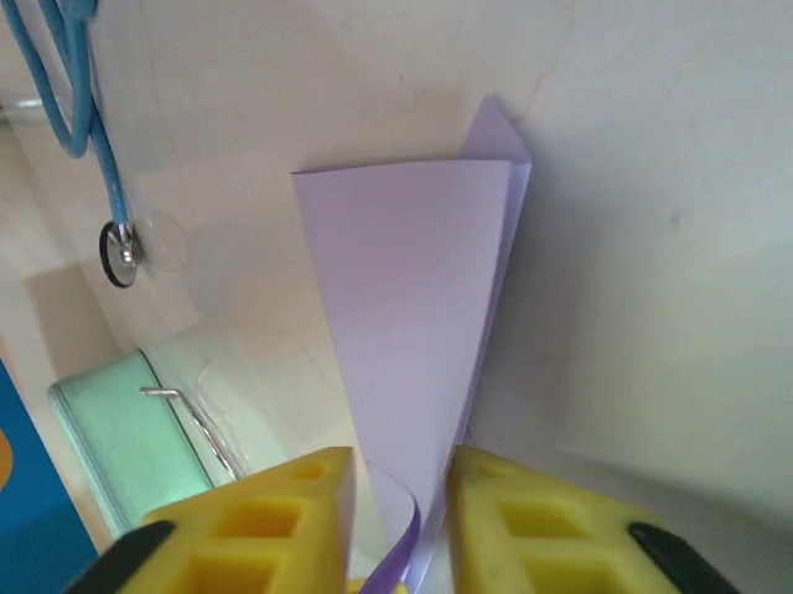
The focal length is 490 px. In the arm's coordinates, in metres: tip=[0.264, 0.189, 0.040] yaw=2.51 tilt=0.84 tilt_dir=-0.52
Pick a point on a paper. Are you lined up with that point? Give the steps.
Paper: at (411, 238)
Spot straight below the gripper: (499, 398)
Offset right in the image ≈ -0.028 m
Offset up in the image ≈ 0.032 m
Image right, in the arm's axes = (cos(yaw), sin(yaw)) = (cos(2.51), sin(2.51)) = (-0.807, 0.590)
Image up, in the arm's axes = (-sin(yaw), cos(yaw)) = (-0.590, -0.807)
Move = offset right · image right + offset up · image up = -0.028 · (-0.807, 0.590) + 0.032 · (-0.590, -0.807) = (0.004, -0.042) m
New position = tip + move = (0.264, 0.189) + (0.004, -0.042) = (0.268, 0.147) m
Distance to move = √(0.004² + (-0.042)²) = 0.042 m
Lined up (within 0.02 m)? 0.042 ≥ 0.02, so no
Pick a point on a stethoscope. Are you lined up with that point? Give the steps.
Stethoscope: at (119, 246)
Spot straight below the gripper: (499, 398)
Offset right in the image ≈ -0.292 m
Offset up in the image ≈ -0.061 m (measured parallel to the ground, though from here the point appears above the landing spot)
Image right, in the arm's axes = (cos(yaw), sin(yaw)) = (cos(2.51), sin(2.51)) = (-0.807, 0.590)
Image up, in the arm's axes = (-sin(yaw), cos(yaw)) = (-0.590, -0.807)
Move = offset right · image right + offset up · image up = -0.292 · (-0.807, 0.590) + (-0.061) · (-0.590, -0.807) = (0.272, -0.123) m
New position = tip + move = (0.264, 0.189) + (0.272, -0.123) = (0.536, 0.066) m
Distance to move = √(0.272² + (-0.123)²) = 0.299 m
Lined up (within 0.02 m)? 0.299 ≥ 0.02, so no
